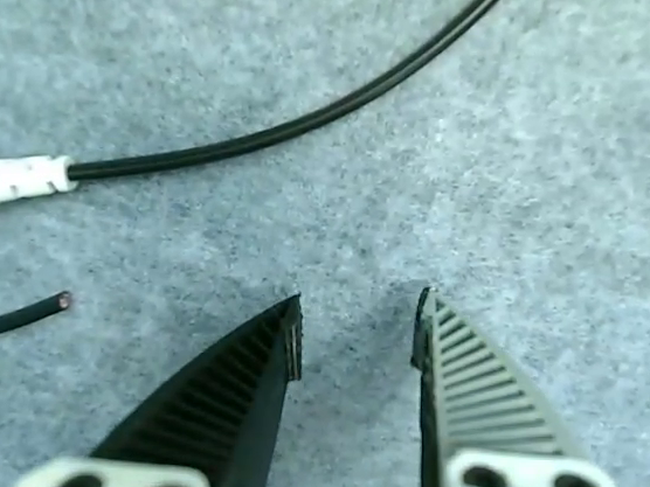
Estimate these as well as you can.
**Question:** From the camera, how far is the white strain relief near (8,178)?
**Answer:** 0.108 m

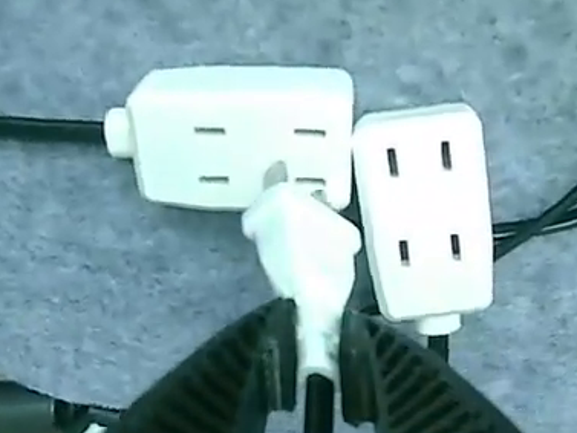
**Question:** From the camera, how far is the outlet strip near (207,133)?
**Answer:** 0.153 m

